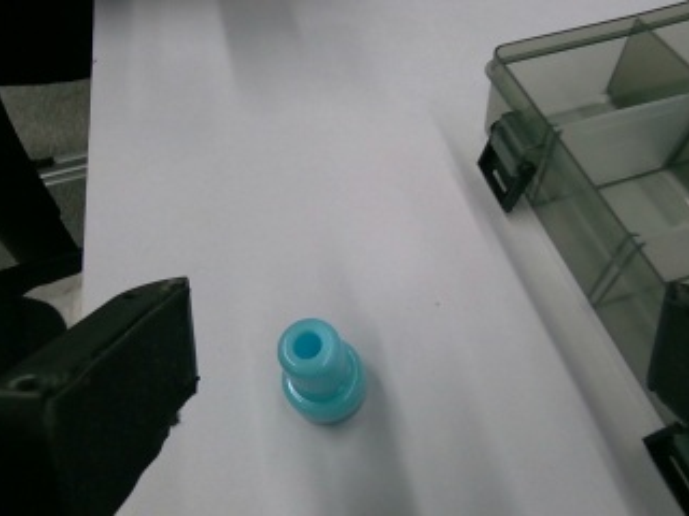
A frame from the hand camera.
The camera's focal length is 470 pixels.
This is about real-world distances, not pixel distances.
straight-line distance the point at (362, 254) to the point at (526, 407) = 8.2 centimeters
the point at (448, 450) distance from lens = 14.5 centimeters
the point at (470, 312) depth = 16.9 centimeters
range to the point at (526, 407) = 14.8 centimeters
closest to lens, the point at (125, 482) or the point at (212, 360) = the point at (125, 482)
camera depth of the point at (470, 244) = 18.5 centimeters
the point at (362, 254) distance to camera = 18.8 centimeters
